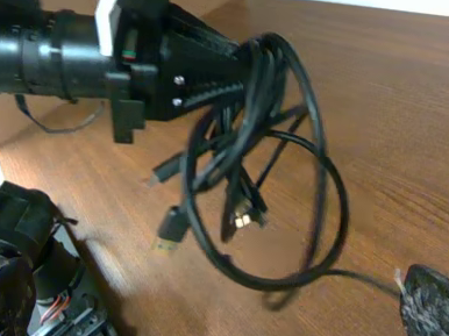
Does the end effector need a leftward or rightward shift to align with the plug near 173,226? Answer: left
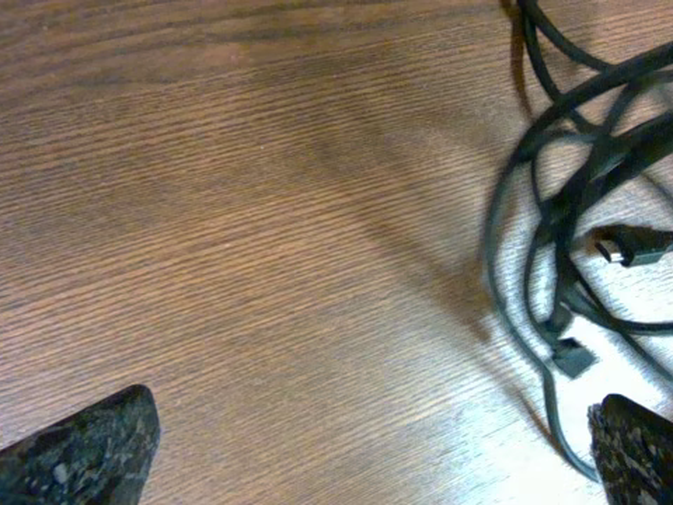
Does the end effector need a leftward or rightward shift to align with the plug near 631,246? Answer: right
